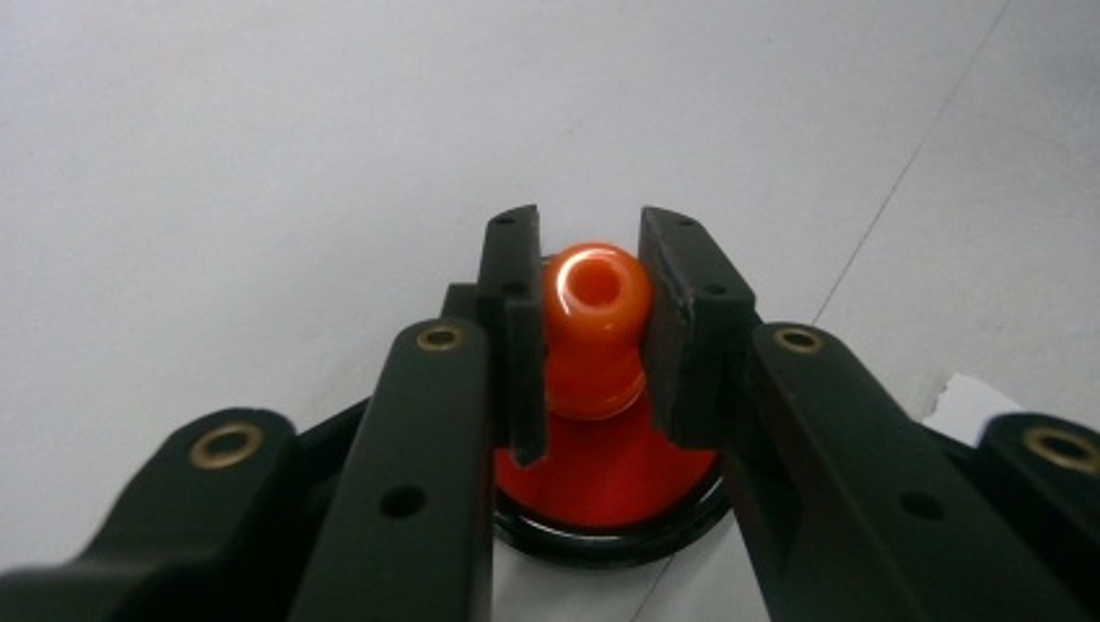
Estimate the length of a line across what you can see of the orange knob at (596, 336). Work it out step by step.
Actual span ≈ 3.2 cm
Edge pixels: (596, 244), (596, 418)
Span in pixels = 418 - 244 = 174 px
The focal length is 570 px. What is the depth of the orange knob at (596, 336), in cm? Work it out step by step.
Depth = focal length * actual span / span in pixels = 570 * 3.2 / 174 = 10.5 cm
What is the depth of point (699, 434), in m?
0.084
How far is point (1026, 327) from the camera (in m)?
0.136
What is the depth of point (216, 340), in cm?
13.4
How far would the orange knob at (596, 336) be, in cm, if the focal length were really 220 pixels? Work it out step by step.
Depth = focal length * actual span / span in pixels = 220 * 3.2 / 174 = 4.0 cm
